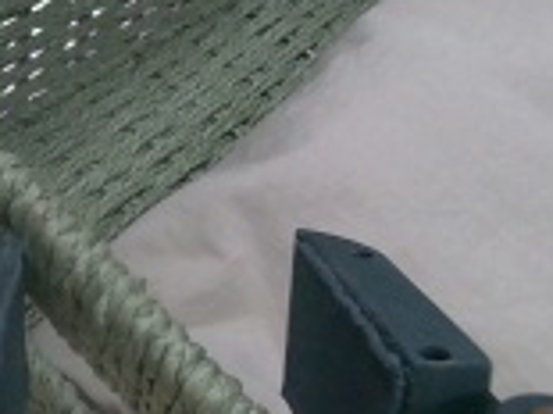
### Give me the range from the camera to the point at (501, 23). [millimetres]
Roughly 270 millimetres.

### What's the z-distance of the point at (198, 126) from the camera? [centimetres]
Somewhere near 26.2 centimetres.

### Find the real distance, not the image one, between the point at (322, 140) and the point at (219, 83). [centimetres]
~6.3 centimetres

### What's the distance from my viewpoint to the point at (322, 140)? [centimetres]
Somewhere near 22.7 centimetres.

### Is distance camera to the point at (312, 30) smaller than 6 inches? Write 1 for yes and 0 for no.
0

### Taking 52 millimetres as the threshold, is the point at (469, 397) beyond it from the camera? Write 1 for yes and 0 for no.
1

